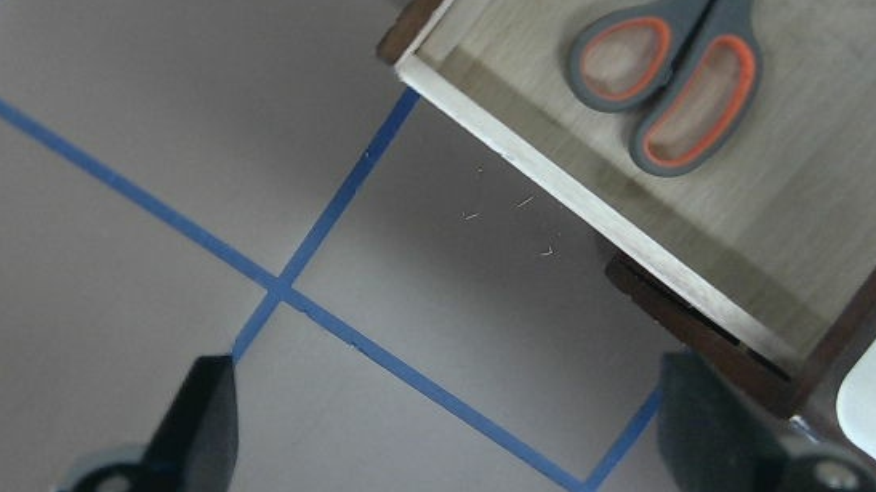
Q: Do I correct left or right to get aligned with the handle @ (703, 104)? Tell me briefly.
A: For the handle @ (703, 104), it's right.
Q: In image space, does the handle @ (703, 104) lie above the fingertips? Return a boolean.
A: True.
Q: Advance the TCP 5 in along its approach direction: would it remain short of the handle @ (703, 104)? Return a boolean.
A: True
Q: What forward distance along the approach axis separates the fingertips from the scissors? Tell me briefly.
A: 7 in.
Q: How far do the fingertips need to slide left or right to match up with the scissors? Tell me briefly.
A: Approximately 5 in to the right.
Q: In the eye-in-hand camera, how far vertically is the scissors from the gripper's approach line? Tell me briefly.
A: Around 4 in up, I think.
